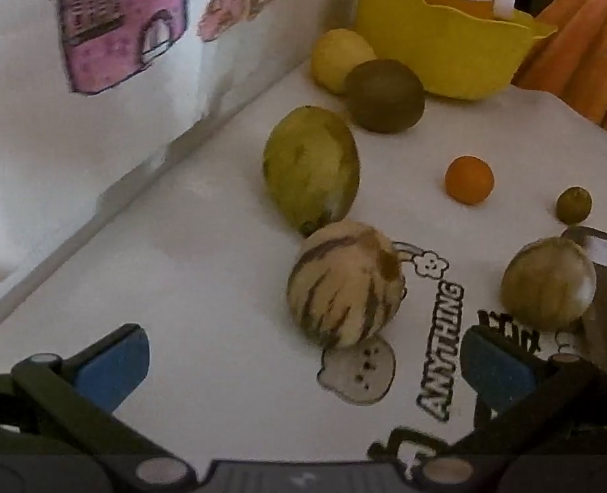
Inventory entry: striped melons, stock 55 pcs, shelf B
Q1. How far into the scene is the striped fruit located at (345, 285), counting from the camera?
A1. Around 182 millimeters.

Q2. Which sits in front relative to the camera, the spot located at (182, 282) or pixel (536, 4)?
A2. Going with the spot located at (182, 282).

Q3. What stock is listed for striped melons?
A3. 55 pcs

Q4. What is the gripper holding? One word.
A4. Nothing

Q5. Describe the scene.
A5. Several round fruits or fruit-like objects sit on a white surface printed with cartoon designs and lettering. A yellow container stands at the back, and drawings are visible on the pale wall at the left. Two gripper fingers with blue pads reach in from the bottom.

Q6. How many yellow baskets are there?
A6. Just one

